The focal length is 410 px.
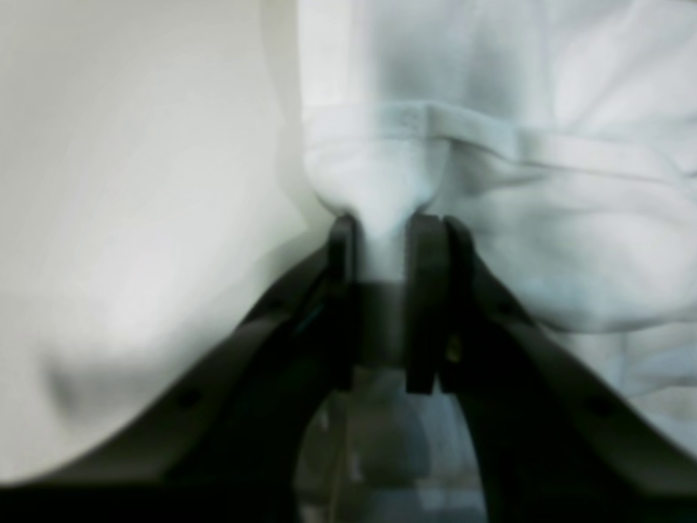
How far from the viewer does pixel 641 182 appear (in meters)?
0.13

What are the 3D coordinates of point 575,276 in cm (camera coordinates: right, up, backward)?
(7.8, -0.5, -13.1)

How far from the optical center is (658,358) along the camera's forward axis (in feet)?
0.46

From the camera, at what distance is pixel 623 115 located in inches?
5.23

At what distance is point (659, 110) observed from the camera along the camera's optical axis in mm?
133

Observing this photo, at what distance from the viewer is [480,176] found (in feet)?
0.43

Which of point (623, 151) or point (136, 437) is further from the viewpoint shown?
point (623, 151)

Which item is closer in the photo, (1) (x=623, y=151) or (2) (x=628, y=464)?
(2) (x=628, y=464)

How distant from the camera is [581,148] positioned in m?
0.13

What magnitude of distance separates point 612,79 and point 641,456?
0.438 feet

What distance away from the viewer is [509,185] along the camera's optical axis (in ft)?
0.43

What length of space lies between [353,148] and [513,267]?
0.07 meters

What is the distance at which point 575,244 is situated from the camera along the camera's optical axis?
131mm

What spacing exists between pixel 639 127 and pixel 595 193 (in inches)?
1.30

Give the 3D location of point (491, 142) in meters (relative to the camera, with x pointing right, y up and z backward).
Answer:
(0.045, 0.038, -0.125)

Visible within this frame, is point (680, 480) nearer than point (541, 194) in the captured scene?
Yes

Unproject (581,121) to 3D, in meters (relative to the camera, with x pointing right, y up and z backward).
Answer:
(0.081, 0.049, -0.133)

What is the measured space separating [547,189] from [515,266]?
0.03m

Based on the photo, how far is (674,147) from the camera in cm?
13.2

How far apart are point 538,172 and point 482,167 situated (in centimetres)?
1.9

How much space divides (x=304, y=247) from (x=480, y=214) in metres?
0.06
